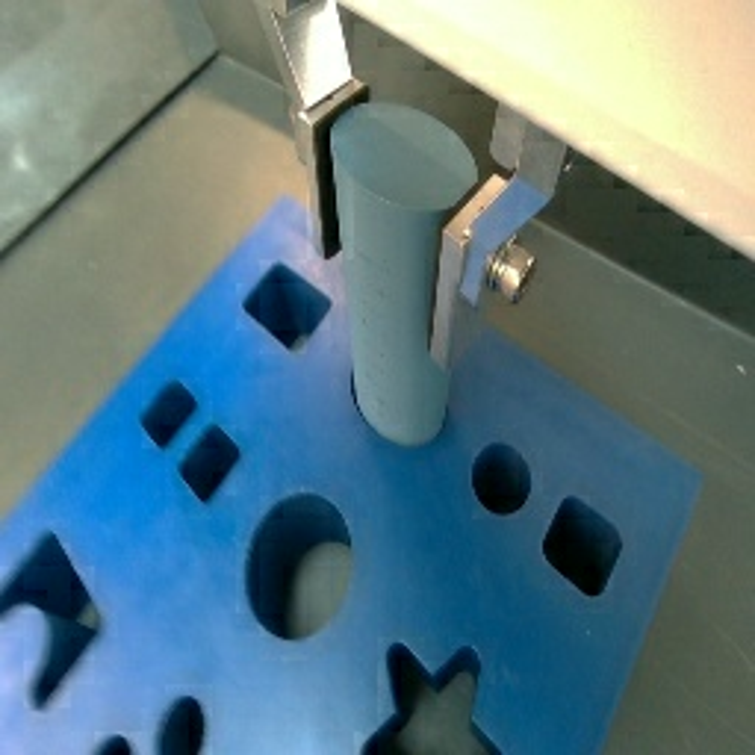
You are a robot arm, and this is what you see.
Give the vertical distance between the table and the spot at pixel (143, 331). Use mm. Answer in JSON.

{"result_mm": 0}

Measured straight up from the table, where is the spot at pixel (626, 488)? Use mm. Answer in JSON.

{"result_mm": 49}

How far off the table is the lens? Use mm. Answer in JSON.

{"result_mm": 225}

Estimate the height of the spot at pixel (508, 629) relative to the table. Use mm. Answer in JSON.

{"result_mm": 50}

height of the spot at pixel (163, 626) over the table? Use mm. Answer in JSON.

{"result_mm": 50}

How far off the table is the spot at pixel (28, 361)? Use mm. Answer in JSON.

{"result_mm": 0}

